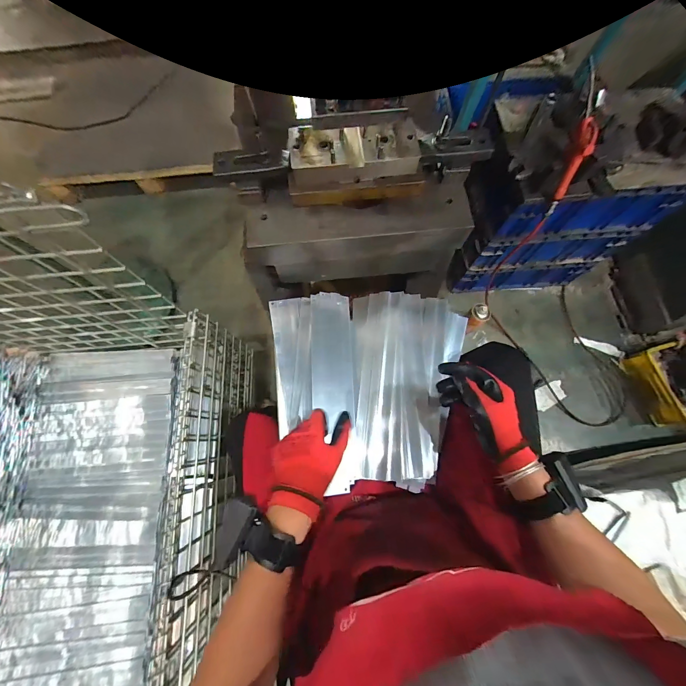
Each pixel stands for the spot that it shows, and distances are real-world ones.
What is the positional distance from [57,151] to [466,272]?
1.618 meters

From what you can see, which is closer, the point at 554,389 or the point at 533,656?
the point at 533,656

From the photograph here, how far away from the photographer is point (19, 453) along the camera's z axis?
734mm

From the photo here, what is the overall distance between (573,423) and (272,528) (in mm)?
1128

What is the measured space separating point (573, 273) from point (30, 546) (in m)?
1.839

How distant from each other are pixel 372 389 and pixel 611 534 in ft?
2.227

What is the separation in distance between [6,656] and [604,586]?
113.6cm

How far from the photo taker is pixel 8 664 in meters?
0.671

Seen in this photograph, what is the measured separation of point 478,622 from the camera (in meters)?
0.196

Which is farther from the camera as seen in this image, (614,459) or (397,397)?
(614,459)

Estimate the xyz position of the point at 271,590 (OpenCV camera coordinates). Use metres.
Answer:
(-0.076, 0.261, 0.328)

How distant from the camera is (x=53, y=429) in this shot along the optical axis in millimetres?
821

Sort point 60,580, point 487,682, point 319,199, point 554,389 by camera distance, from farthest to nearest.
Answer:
point 554,389, point 60,580, point 319,199, point 487,682

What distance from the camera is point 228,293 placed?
1.274 m

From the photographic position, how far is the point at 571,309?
128.3 cm

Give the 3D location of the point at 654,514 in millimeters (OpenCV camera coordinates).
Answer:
(681, 375, 680)

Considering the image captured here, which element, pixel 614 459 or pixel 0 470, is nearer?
pixel 0 470

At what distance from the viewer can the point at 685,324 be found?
1071mm

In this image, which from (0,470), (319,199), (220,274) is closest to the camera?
(319,199)

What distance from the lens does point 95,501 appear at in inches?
35.28

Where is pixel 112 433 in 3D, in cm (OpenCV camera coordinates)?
(-75.6, 29.6, 102.3)

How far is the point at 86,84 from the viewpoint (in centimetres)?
151.5

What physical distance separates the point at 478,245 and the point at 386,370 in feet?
2.236
